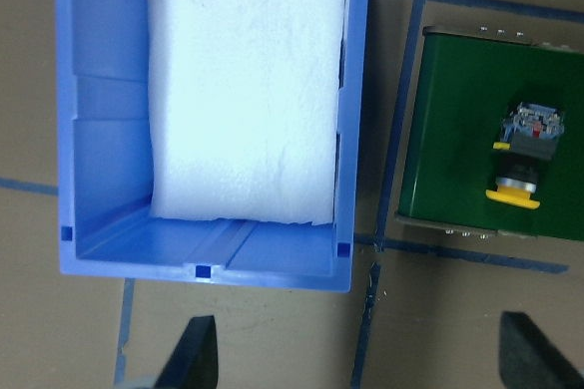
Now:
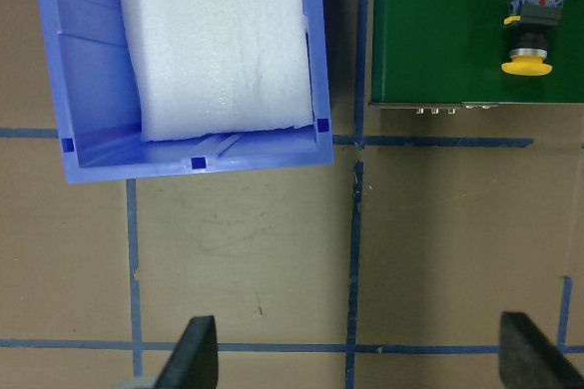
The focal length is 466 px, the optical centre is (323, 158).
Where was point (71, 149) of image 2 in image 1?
[69, 237]
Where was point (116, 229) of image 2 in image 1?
[110, 299]
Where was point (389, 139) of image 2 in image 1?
[412, 244]
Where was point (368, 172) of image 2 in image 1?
[385, 277]
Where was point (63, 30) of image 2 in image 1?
[79, 115]
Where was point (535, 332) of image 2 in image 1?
on the gripper
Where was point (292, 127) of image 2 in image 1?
[309, 223]
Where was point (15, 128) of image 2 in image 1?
[23, 181]
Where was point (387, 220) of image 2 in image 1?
[399, 331]
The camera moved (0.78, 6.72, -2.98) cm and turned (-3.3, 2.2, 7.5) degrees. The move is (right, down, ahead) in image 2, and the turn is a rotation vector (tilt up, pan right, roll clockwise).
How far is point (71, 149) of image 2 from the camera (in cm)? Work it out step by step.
Same point in image 1: (69, 237)
Lens distortion: small
With the camera's turn undone = (69, 237) rotated by (3.3, -2.2, -7.5) degrees = (59, 245)
Parallax in y = 245 − 149 = 96 px
Pixels from centre = 245 − 158 = 87 px
Depth = (focal length × move down − pixels from centre × move ahead) ÷ parallax = (466 × 6.72 − 87 × (-2.98)) ÷ 96 = (3131.52 − (-259.26)) ÷ 96 = 3390.78 ÷ 96 = 35.3 cm
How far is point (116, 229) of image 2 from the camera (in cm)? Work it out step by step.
Same point in image 1: (110, 299)
Lens distortion: small
With the camera's turn undone = (110, 299) rotated by (3.3, -2.2, -7.5) degrees = (111, 300)
Parallax in y = 300 − 229 = 71 px
Pixels from centre = 300 − 158 = 142 px
Depth = (focal length × move down − pixels from centre × move ahead) ÷ parallax = (466 × 6.72 − 142 × (-2.98)) ÷ 71 = (3131.52 − (-423.16)) ÷ 71 = 3554.68 ÷ 71 = 50.1 cm
